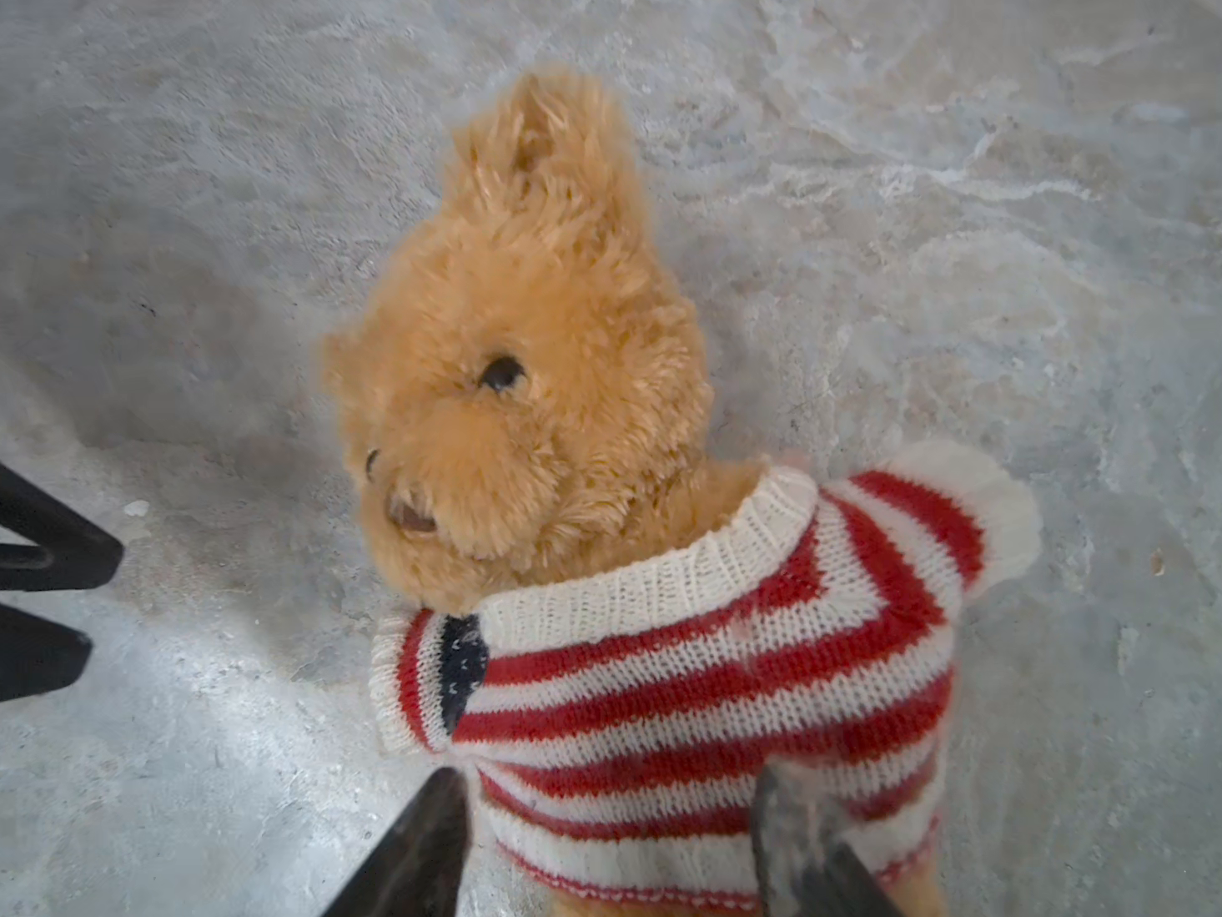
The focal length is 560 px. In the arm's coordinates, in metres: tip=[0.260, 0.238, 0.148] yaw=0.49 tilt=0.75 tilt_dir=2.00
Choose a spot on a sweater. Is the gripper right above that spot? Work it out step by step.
Sweater: pixel (615, 692)
Spot straight below the gripper: (582, 752)
Gap right in the picture: about 0.008 m
Gap up in the picture: about 0.013 m
Picture right, in the arm's axes = (cos(yaw), sin(yaw)) = (cos(0.49), sin(0.49)) = (0.882, 0.471)
Picture up, in the arm's axes = (-sin(yaw), cos(yaw)) = (-0.471, 0.882)
Move = gap right * picture right + gap up * picture up = 0.008 * (0.882, 0.471) + 0.013 * (-0.471, 0.882) = (0.001, 0.015) m
Target = tip + move = (0.260, 0.238) + (0.001, 0.015) = (0.261, 0.253) m
Distance to move = sqrt(0.001^2 + 0.015^2) = 0.015 m
Lined up (within 0.02 m)? 0.015 < 0.02, so yes
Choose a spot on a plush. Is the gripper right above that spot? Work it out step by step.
Plush: pixel (670, 615)
Spot straight below the gripper: (582, 752)
Gap right in the picture: about 0.019 m
Gap up in the picture: about 0.029 m
Picture right, in the arm's axes = (cos(yaw), sin(yaw)) = (cos(0.49), sin(0.49)) = (0.882, 0.471)
Picture up, in the arm's axes = (-sin(yaw), cos(yaw)) = (-0.471, 0.882)
Move = gap right * picture right + gap up * picture up = 0.019 * (0.882, 0.471) + 0.029 * (-0.471, 0.882) = (0.003, 0.035) m
Target = tip + move = (0.260, 0.238) + (0.003, 0.035) = (0.263, 0.273) m
Distance to move = sqrt(0.003^2 + 0.035^2) = 0.035 m
Lined up (within 0.02 m)? 0.035 >= 0.02, so no
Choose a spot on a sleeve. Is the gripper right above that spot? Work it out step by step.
Sleeve: pixel (431, 657)
Spot straight below the gripper: (582, 752)
Gap right in the picture: about -0.049 m
Gap up in the picture: about 0.021 m
Picture right, in the arm's axes = (cos(yaw), sin(yaw)) = (cos(0.49), sin(0.49)) = (0.882, 0.471)
Picture up, in the arm's axes = (-sin(yaw), cos(yaw)) = (-0.471, 0.882)
Move = gap right * picture right + gap up * picture up = -0.049 * (0.882, 0.471) + 0.021 * (-0.471, 0.882) = (-0.053, -0.005) m
Target = tip + move = (0.260, 0.238) + (-0.053, -0.005) = (0.207, 0.233) m
Distance to move = sqrt((-0.053)^2 + (-0.005)^2) = 0.053 m
Lined up (within 0.02 m)? 0.053 >= 0.02, so no
